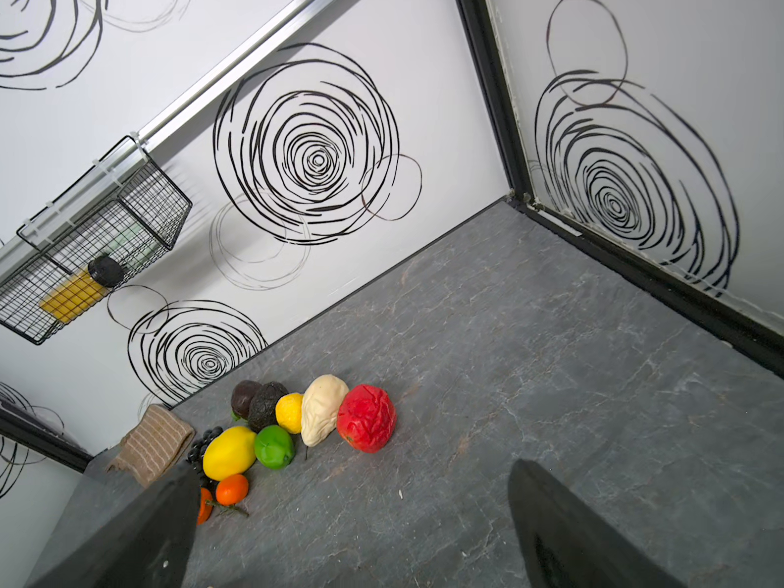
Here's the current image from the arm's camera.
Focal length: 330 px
Q1. Does the green lime seen at (272, 442) lie left or right of the jaws?
a: left b: right
A1. a: left

Q2. With 600 mm more along my pointing direction, would I still be short of the green lime seen at (272, 442)?
a: No b: Yes
A2. a: No

Q3. Tell me whether the beige fruit seen at (325, 393) is left or right of the end effector.
a: left b: right
A3. a: left

Q4. The lemon seen at (289, 405) sits on which side of the fingers, left or right?
a: left b: right
A4. a: left

